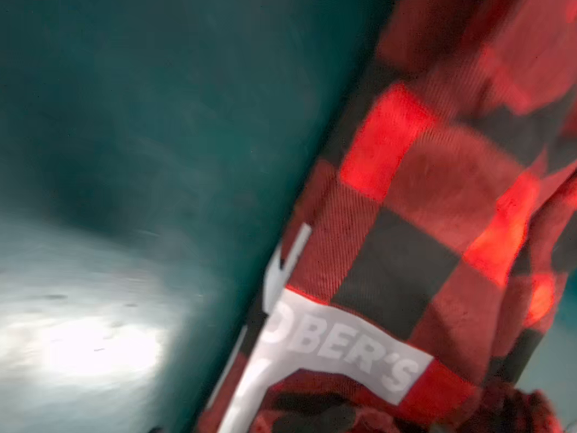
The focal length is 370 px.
[request] What's the distance to point x=366, y=216 from the camera position in metres? Return JSON.
[reply] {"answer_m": 0.129}
[request] From the viewpoint of this shot, is point x=283, y=252 under 0.09 m away? Return JSON.
[reply] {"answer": false}
[request] Need the farther of point x=240, y=346 and point x=145, y=46 from the camera. Return JSON.
[reply] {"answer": "point x=240, y=346"}
[request] What depth does the camera see point x=481, y=296 at in metres? Return JSON.
[reply] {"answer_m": 0.145}
[request] Depth reading at point x=187, y=352 in metres? Return JSON.
[reply] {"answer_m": 0.139}
